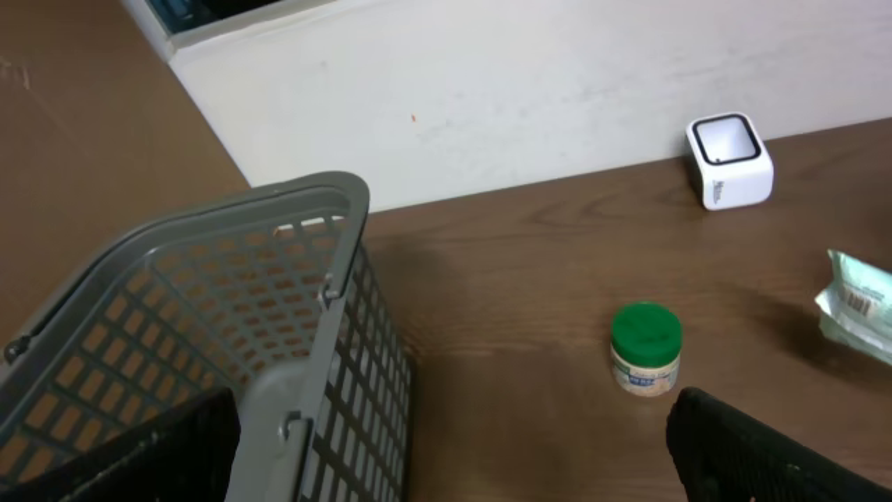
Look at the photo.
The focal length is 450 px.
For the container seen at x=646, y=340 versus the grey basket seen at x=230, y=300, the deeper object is the grey basket.
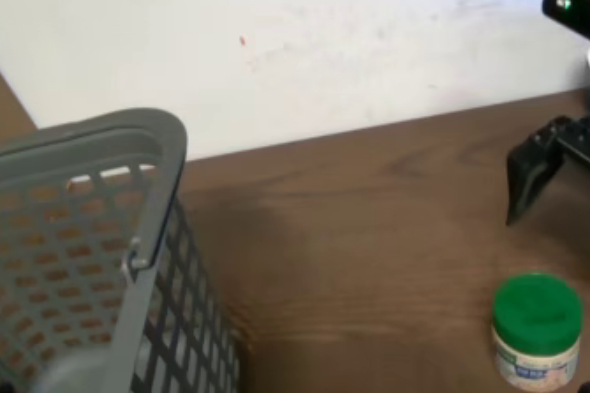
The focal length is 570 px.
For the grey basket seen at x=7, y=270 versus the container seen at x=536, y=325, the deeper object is the grey basket.
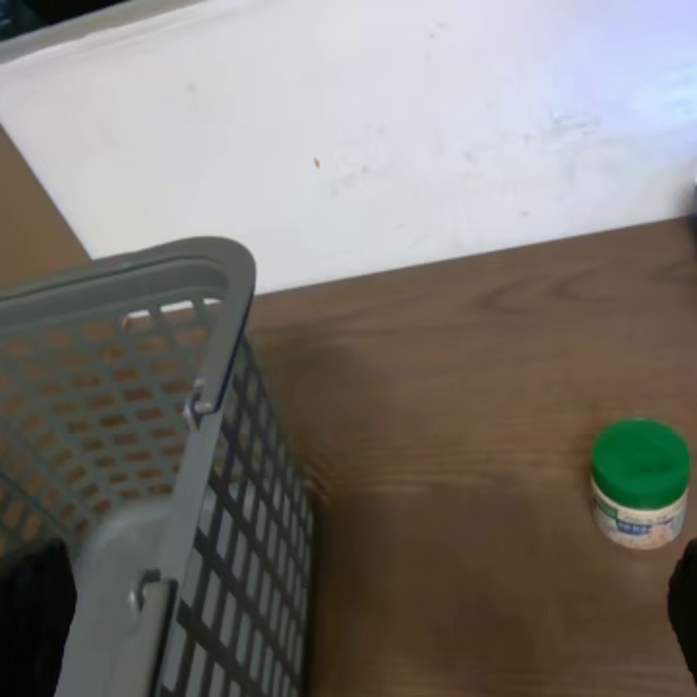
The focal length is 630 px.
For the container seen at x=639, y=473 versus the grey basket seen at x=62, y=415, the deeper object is the grey basket.
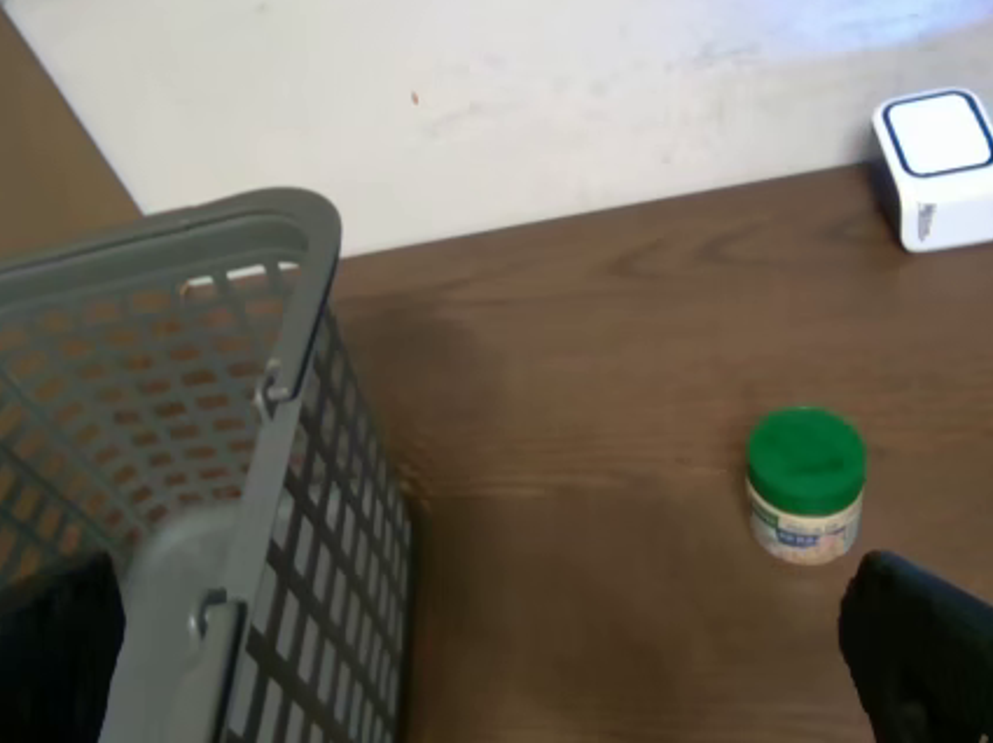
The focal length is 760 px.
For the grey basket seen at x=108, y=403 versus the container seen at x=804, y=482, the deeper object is the grey basket.
